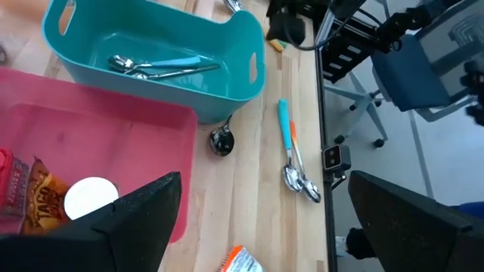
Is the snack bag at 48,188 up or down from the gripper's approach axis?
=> Down.
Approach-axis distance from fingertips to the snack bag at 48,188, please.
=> 11.1 cm.
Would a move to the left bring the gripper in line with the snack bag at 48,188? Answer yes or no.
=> Yes.
